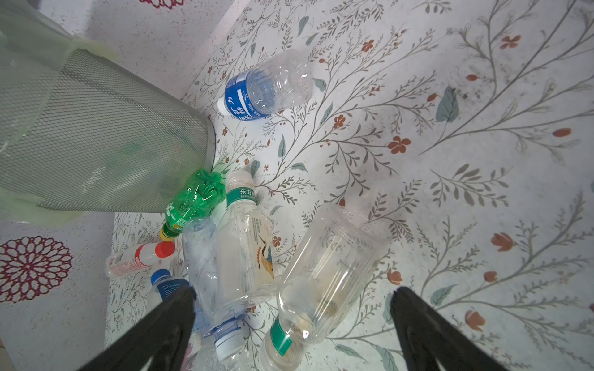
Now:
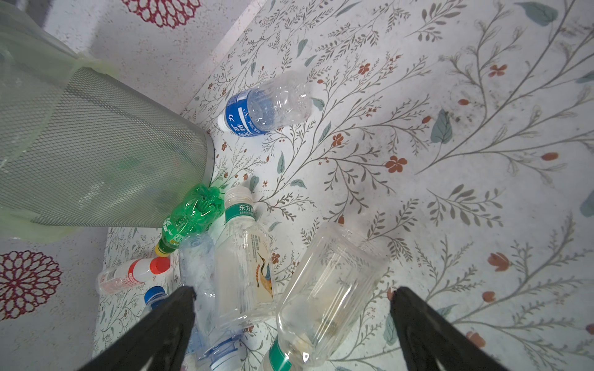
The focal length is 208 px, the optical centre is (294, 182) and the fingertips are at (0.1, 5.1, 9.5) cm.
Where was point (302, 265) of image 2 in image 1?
[302, 247]
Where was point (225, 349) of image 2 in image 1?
[229, 328]
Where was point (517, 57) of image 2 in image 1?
[532, 27]
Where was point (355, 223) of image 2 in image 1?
[356, 205]
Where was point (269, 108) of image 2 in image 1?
[269, 89]
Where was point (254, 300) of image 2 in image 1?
[256, 282]
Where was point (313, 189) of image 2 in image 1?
[314, 172]
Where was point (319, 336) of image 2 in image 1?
[318, 315]
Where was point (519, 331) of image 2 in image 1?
[520, 310]
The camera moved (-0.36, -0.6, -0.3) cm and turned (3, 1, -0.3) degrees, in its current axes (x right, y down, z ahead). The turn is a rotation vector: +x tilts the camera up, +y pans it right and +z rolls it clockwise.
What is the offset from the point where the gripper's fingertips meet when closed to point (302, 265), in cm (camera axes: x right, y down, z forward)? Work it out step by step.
Match in image 1: (302, 247)
Lens distortion: small
Without the rotation = (302, 247) rotated by (-3, -1, 0.3) degrees = (298, 259)
Parallax in y = 259 - 265 = -6 px, too small to triangulate
Estimated depth: about 18.3 cm
Right of the camera: about 0.7 cm
Down from the camera: about 6.8 cm
From the fingertips = (right, down, depth) - fingertips = (0.7, 6.8, 18.3) - (0.1, 5.1, 9.5) = (0.6, 1.7, 8.8) cm
Would the fingertips close on that exact spot? no
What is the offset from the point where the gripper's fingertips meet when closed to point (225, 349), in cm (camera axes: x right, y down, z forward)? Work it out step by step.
Match in image 1: (229, 328)
Lens distortion: small
Without the rotation = (229, 328) rotated by (-3, -1, 0.3) degrees = (221, 345)
Parallax in x = 221 - 225 = -4 px, too small to triangulate
Estimated depth: about 24.4 cm
Right of the camera: about -8.1 cm
Down from the camera: about 18.4 cm
From the fingertips = (right, down, depth) - fingertips = (-8.1, 18.4, 24.4) - (0.1, 5.1, 9.5) = (-8.2, 13.3, 14.9) cm
Would the fingertips close on that exact spot? no
